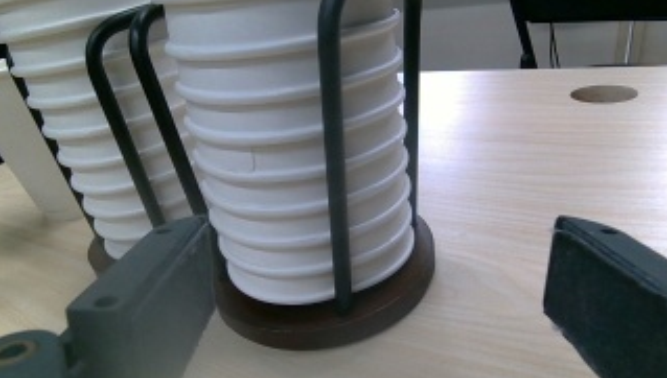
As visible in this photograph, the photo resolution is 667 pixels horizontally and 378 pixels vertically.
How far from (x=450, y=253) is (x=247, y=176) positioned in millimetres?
111

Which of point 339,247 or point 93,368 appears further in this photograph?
point 339,247

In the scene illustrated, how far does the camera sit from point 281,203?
0.520 ft

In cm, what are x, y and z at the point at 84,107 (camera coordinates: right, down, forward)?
(-10.6, -3.4, 19.6)

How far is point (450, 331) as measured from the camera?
173 mm

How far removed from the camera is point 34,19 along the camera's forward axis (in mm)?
180

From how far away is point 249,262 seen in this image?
176mm

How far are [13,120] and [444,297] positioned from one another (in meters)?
0.279

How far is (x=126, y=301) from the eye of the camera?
0.067 meters

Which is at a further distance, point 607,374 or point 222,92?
point 222,92

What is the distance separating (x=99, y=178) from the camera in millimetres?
213

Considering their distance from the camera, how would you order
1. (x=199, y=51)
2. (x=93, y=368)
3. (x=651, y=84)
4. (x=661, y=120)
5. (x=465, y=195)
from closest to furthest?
1. (x=93, y=368)
2. (x=199, y=51)
3. (x=465, y=195)
4. (x=661, y=120)
5. (x=651, y=84)

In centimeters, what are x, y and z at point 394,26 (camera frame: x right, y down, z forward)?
(2.0, -5.4, 15.4)

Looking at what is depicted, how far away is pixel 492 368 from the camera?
15.4 centimetres

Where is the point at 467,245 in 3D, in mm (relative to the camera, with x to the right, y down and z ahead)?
(66, 28, 221)

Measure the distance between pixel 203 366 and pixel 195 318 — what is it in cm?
10.3

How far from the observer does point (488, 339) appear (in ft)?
0.544

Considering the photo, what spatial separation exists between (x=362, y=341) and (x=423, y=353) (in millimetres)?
24

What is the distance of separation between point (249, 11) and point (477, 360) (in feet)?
0.452

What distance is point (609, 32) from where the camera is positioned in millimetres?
1367

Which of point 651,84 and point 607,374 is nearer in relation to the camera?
point 607,374

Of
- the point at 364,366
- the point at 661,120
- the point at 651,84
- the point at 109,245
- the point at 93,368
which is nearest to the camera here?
the point at 93,368

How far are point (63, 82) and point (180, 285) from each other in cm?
15.1
